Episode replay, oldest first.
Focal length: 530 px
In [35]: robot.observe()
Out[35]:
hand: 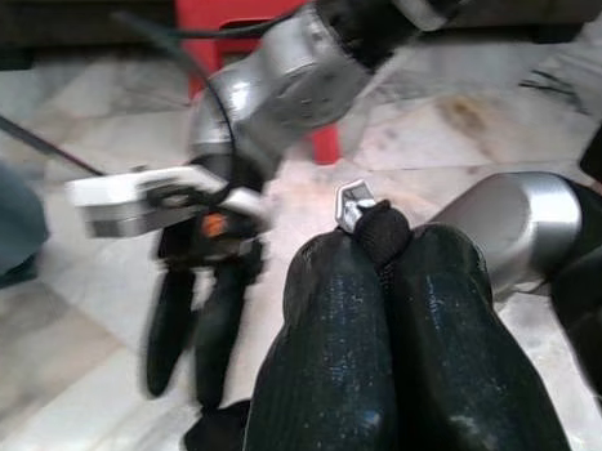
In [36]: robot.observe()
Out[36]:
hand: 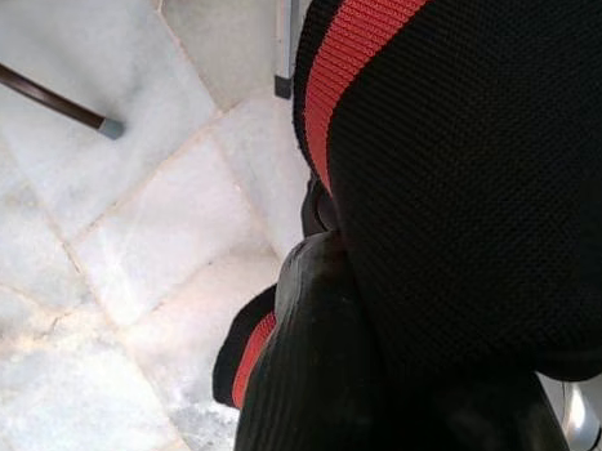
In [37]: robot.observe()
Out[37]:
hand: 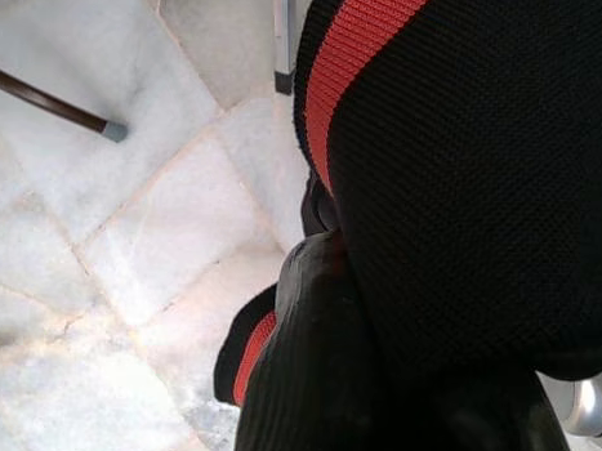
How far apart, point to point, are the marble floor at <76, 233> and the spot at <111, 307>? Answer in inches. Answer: 4.4 inches
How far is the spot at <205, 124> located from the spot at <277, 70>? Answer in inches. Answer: 5.0 inches
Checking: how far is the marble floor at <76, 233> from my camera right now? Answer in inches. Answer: 29.1 inches
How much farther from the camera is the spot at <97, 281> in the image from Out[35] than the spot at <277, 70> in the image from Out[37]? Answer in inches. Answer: 17.4 inches
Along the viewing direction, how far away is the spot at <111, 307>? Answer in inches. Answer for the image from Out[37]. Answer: 28.8 inches
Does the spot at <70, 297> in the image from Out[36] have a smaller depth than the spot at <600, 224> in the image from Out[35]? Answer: no
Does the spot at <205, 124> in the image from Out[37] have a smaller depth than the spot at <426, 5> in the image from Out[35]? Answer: no
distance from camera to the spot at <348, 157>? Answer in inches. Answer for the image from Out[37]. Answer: 2.6 inches
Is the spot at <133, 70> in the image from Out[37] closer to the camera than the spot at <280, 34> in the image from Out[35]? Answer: no
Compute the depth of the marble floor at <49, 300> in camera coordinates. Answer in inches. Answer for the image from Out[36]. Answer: 29.3 inches
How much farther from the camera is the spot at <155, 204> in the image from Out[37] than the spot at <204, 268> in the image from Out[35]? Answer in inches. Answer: 15.8 inches
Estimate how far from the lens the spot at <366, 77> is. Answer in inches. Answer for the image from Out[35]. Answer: 12.1 inches
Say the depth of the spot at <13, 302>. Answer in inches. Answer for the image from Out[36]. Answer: 29.7 inches
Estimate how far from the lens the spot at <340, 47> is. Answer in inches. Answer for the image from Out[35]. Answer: 11.3 inches
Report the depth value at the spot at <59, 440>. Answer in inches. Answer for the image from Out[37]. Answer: 29.9 inches
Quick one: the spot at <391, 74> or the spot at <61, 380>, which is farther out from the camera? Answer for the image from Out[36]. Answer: the spot at <61, 380>
